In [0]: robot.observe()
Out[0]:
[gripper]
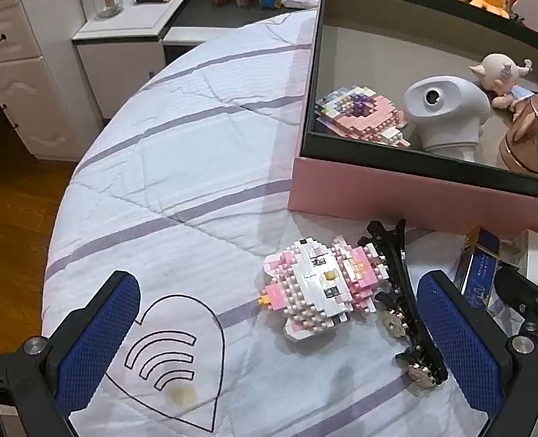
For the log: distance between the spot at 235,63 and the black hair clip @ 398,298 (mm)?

My estimate is 214 millimetres.

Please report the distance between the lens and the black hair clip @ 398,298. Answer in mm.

Roughly 156 millimetres.

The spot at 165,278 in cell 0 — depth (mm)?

Estimated at 163 millimetres.

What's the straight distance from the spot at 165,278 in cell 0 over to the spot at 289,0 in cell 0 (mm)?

~1026 millimetres

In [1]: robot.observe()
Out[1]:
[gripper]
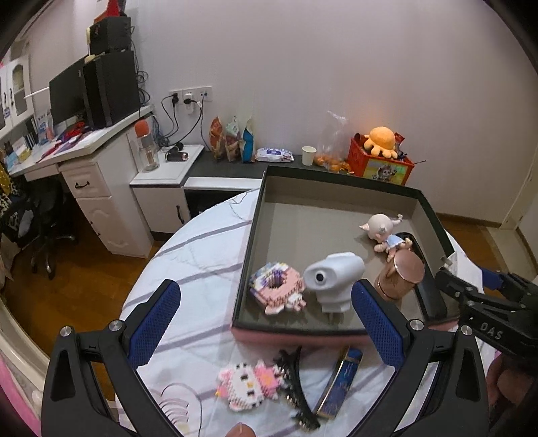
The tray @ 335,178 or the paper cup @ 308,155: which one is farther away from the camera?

The paper cup.

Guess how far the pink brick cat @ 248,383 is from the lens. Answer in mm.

The depth is 136 millimetres.

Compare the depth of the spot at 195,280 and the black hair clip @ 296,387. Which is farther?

The spot at 195,280.

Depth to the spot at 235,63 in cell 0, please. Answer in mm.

Its depth is about 253 millimetres.

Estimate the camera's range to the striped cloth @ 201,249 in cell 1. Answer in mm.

The depth is 264 millimetres.

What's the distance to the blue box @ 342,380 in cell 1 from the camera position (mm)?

Roughly 143 millimetres.

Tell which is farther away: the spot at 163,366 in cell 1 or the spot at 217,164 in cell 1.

The spot at 217,164 in cell 1, I'd say.

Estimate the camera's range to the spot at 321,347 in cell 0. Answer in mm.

Approximately 151 millimetres.

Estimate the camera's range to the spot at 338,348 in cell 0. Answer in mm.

About 151 millimetres from the camera.

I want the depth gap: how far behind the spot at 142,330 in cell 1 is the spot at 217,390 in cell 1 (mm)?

My estimate is 70 millimetres.

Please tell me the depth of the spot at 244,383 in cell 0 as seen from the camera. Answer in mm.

It's about 141 millimetres away.

